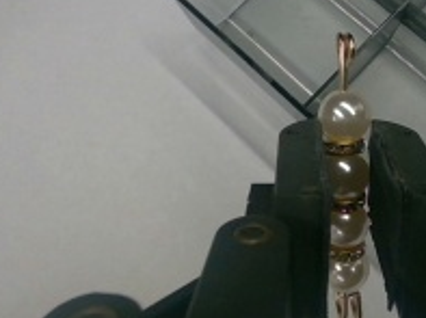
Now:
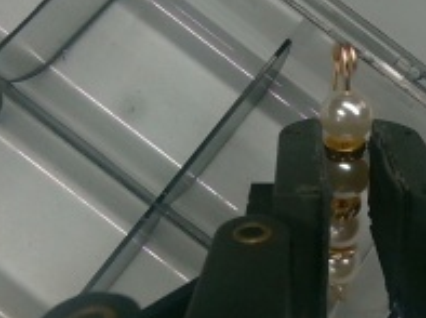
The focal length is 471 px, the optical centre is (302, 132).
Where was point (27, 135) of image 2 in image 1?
[405, 58]
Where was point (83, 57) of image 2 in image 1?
out of view
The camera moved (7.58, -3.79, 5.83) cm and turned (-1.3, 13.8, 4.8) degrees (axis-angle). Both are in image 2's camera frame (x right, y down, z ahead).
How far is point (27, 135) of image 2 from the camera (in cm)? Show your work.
In image 1: (405, 58)
Lens distortion: small
Corrected for the turn = (405, 58) rotated by (1.3, -13.8, -4.8) degrees = (283, 45)
Shift in x = 283 - 27 = 256 px
Pixels from centre = 283 - 302 = -19 px
Depth = (focal length * move right - pixels from centre * move ahead) / shift = (471 * 7.58 - (-19) * 5.83) / 256 = (3570.18 - (-110.77)) / 256 = 3680.95 / 256 = 14.4 cm
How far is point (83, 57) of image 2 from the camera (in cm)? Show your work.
In image 1: out of view, so can't triangulate
Estimated depth ≈ 14.9 cm
